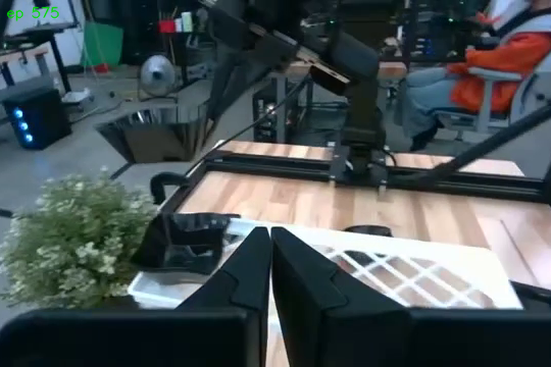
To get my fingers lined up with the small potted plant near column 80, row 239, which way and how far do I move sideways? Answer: left 18.6 cm
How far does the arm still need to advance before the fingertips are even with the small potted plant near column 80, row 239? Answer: 21.9 cm
